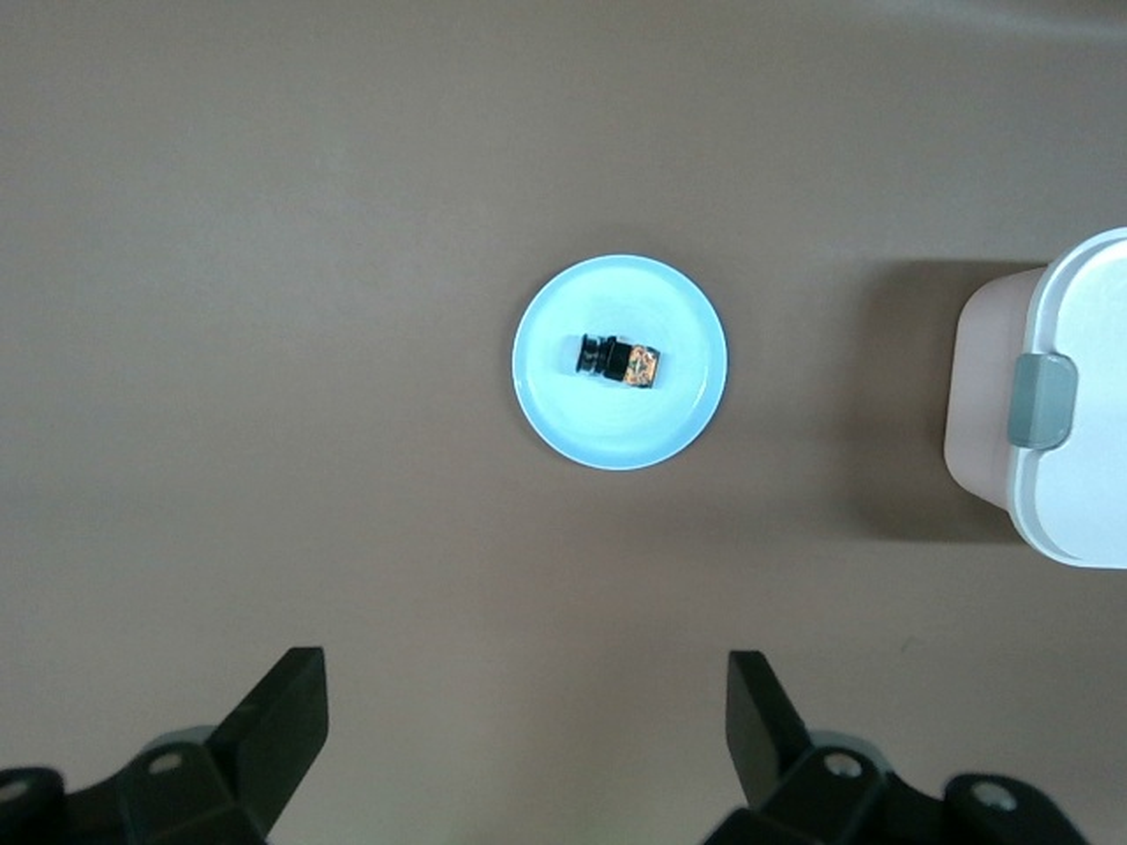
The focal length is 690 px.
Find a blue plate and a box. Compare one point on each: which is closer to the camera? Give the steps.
Blue plate: pixel (678, 423), depth ≈ 60.9 cm
Box: pixel (1078, 476), depth ≈ 47.2 cm
Comparison: 47.2 < 60.9
Closer to the camera: box
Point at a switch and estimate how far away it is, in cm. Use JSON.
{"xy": [618, 360], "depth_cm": 57.8}
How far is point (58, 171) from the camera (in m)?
0.578
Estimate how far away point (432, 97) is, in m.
0.576
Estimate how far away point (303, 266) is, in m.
0.593
